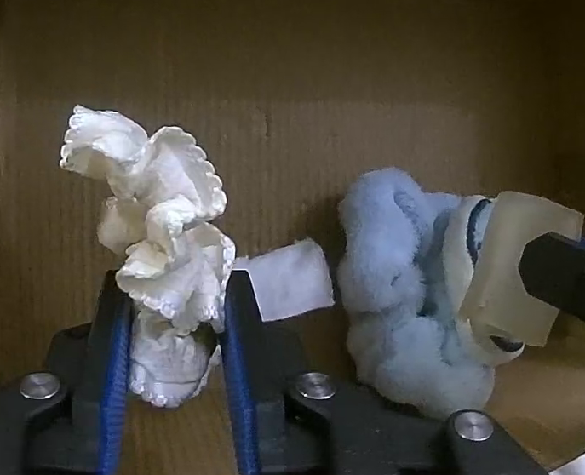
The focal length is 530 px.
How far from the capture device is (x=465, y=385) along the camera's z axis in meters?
0.18

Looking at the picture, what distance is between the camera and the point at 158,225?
0.09 meters

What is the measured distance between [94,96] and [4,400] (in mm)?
138

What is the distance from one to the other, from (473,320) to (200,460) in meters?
0.10

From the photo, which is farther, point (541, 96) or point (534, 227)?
point (541, 96)

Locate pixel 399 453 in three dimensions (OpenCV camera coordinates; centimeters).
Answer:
(1.8, 3.3, 7.5)

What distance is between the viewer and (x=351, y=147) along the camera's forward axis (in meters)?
0.21

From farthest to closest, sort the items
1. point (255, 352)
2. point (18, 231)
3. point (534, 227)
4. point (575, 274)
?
point (18, 231), point (534, 227), point (575, 274), point (255, 352)

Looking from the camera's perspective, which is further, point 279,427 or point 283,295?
point 283,295

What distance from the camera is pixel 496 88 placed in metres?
0.24

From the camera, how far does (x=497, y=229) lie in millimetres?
160

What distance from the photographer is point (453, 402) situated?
0.18 metres

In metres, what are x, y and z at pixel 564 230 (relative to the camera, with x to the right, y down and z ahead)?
(0.090, 0.001, 0.156)

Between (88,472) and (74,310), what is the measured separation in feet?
0.43

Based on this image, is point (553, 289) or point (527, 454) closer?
point (527, 454)

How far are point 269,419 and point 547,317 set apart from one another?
116mm

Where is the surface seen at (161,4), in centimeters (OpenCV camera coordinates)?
(-4.9, -9.0, 18.4)

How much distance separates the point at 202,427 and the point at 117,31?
15.1 cm

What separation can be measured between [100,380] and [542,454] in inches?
5.73

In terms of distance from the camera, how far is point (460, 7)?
0.23 m

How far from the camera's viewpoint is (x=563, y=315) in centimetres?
25.8

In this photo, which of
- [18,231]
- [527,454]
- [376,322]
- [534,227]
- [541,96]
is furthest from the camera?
[541,96]

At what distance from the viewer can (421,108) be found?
22.5 cm
